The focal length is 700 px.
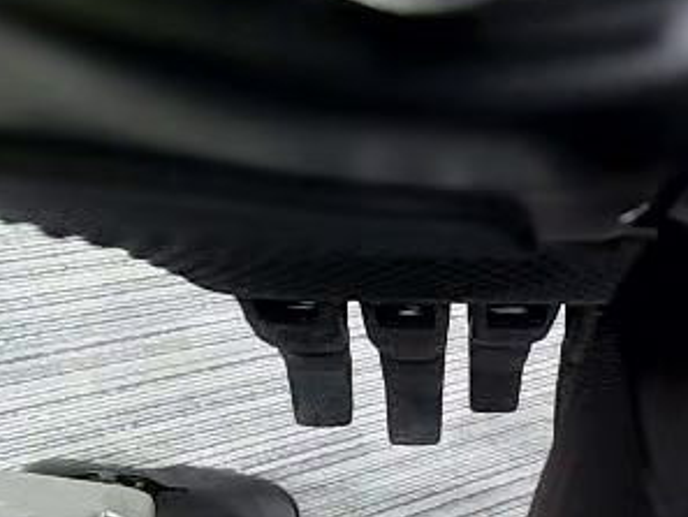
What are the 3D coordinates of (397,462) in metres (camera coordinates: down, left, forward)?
(0.177, -0.043, 0.602)

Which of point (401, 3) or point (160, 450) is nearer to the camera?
point (401, 3)

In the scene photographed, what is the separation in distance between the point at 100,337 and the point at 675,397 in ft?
1.87

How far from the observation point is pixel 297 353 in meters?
0.15

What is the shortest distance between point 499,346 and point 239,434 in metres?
0.49

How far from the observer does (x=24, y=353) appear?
57.9 cm

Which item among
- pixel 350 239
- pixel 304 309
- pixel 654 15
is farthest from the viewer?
pixel 304 309

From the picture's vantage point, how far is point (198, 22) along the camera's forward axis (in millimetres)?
55

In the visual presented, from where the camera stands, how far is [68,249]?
1.951 ft

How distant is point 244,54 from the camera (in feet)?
0.18

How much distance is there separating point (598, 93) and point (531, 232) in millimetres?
19

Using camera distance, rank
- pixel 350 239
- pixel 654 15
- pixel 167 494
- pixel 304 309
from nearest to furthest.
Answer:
1. pixel 654 15
2. pixel 350 239
3. pixel 304 309
4. pixel 167 494

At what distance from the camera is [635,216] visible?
63mm

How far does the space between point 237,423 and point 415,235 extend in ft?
1.78

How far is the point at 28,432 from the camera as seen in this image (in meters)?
0.57

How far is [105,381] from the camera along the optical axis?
0.58 meters

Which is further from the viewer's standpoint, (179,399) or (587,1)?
(179,399)

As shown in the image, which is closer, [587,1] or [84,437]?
[587,1]

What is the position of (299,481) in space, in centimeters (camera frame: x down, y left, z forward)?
(18.5, 3.8, 58.8)

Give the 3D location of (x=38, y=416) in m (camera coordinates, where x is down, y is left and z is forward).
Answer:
(0.121, 0.222, 0.573)

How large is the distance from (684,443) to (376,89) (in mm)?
39

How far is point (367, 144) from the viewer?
0.193 ft

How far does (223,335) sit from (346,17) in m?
0.56
